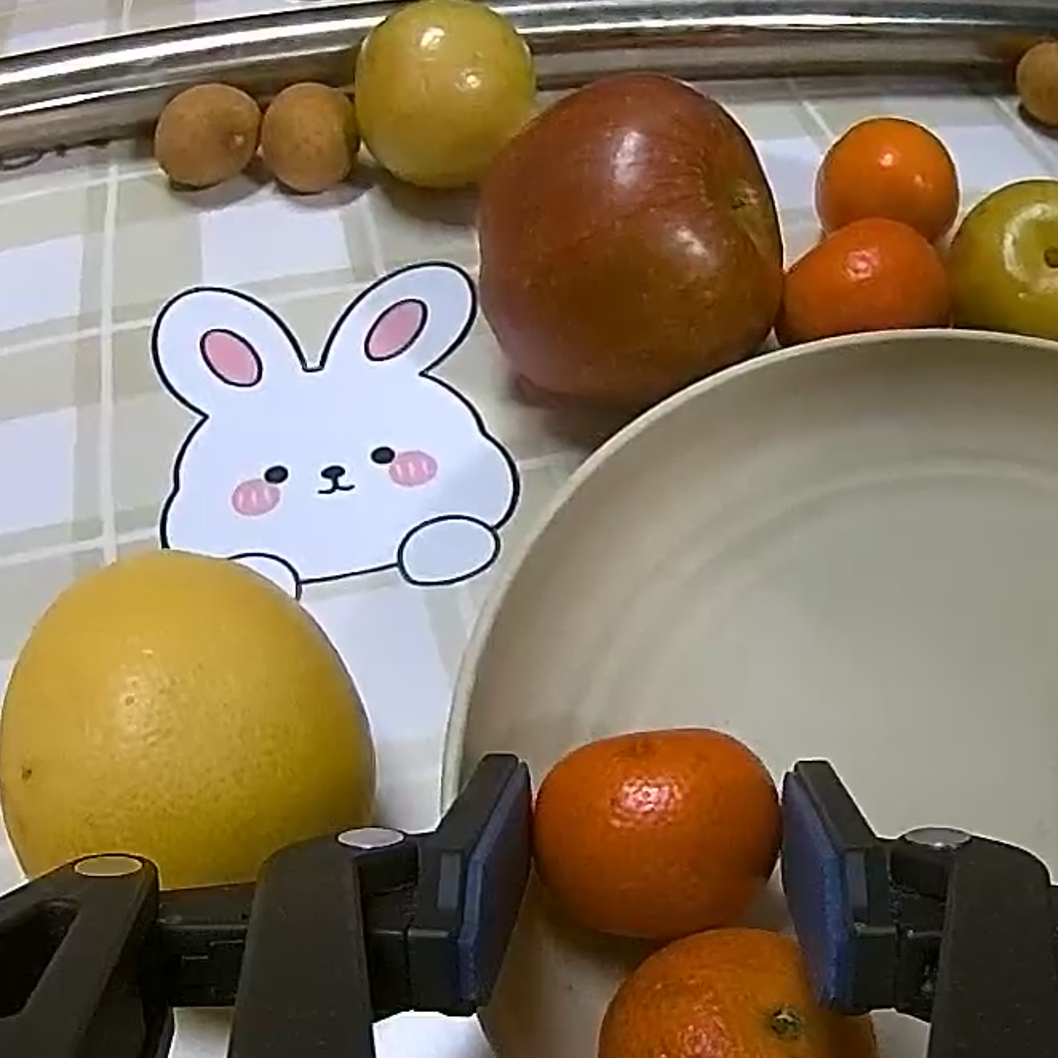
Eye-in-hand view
Operator: Move the large yellow citrus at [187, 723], not the camera: which way, horizontally, gets it centred in the image?
Robot: Right.
Operator: Which direction in the image, down or up, should the mandarin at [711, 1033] be moved toward the plate at [852, 550]?
Robot: Up.
Operator: Up or down in the image: which way must the mandarin move to reach the red apple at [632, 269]?
Robot: Up.
Operator: When the plate at [852, 550] is moved to the large yellow citrus, does it go right or left in the photo?
Robot: Left.
Operator: When the red apple is the comparison point, does the large yellow citrus sit closer to the camera or farther from it?
Robot: Closer.
Operator: The red apple is where the plate at [852, 550] has to end up. Which way does it move, left or right?
Robot: Left.
